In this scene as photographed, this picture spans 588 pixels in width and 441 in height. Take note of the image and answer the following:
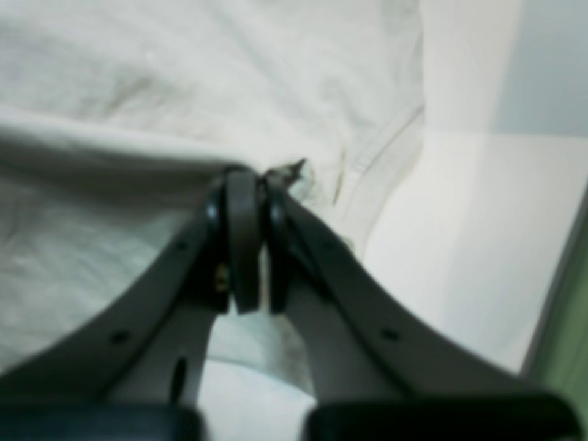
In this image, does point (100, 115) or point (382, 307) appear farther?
point (100, 115)

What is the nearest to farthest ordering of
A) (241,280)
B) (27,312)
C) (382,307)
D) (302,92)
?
1. (382,307)
2. (241,280)
3. (27,312)
4. (302,92)

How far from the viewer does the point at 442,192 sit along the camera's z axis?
23.2 centimetres

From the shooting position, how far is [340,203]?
208 millimetres

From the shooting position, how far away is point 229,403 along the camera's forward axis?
0.188 metres

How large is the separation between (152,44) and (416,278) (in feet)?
0.685

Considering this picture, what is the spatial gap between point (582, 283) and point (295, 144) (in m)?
0.248

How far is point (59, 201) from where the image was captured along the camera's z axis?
14.4 centimetres

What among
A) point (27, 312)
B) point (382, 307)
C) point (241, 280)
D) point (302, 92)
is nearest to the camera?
point (382, 307)

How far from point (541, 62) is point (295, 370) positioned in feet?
0.904

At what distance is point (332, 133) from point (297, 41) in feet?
0.186

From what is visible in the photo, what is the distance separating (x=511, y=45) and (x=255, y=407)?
29.5cm

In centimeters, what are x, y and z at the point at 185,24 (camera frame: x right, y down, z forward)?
(-5.9, -10.6, 17.5)

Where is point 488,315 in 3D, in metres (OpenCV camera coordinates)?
(0.133, 0.066, 0.247)

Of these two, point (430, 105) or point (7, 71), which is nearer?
point (7, 71)

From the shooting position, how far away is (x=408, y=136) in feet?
0.732

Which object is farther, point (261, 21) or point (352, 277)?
point (261, 21)

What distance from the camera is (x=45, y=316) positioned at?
0.473ft

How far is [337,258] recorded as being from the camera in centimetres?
8.1

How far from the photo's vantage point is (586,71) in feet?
0.900

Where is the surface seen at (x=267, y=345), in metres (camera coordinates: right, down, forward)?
(-0.016, 0.071, 0.191)

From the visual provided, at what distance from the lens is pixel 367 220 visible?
214 mm

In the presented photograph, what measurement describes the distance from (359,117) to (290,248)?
0.145 metres
